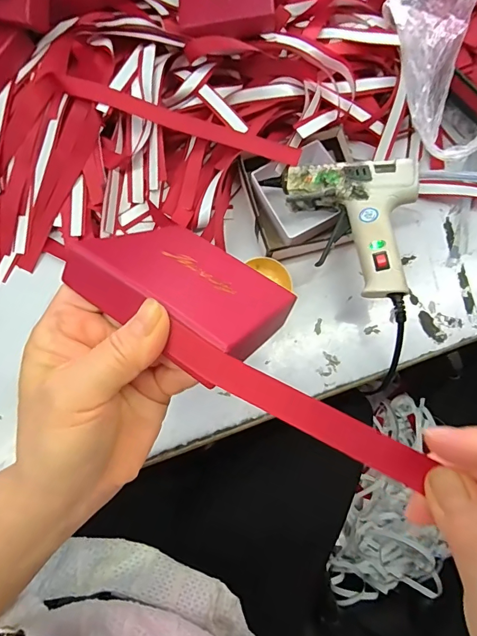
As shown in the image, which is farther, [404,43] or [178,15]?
[178,15]

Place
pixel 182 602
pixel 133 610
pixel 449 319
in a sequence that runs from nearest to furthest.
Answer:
pixel 133 610
pixel 182 602
pixel 449 319

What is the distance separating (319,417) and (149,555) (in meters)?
0.280

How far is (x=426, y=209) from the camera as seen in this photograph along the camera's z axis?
399 mm

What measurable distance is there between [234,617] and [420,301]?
321mm

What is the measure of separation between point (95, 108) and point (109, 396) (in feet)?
0.998

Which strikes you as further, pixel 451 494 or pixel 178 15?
pixel 178 15

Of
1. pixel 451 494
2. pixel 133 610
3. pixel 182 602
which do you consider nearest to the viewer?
pixel 451 494

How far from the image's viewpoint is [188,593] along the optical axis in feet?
1.133

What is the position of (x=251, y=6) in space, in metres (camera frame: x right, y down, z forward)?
(0.012, -0.291, 0.380)

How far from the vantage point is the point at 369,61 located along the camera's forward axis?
0.403m

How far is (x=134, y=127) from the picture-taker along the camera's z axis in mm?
387

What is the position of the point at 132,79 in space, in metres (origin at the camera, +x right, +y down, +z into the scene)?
(-0.098, -0.221, 0.378)

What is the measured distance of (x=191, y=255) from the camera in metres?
0.221

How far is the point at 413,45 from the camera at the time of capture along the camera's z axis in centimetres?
33.4

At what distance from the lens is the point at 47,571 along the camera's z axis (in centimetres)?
35.2

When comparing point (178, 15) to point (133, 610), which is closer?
point (133, 610)

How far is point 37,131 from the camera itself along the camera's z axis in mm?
385

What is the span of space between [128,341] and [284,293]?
0.096m

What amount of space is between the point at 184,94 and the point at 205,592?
0.440 metres

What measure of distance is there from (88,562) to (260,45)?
487 millimetres

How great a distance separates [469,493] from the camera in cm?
14.9

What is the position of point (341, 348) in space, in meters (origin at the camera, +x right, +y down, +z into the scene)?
(0.094, 0.028, 0.374)
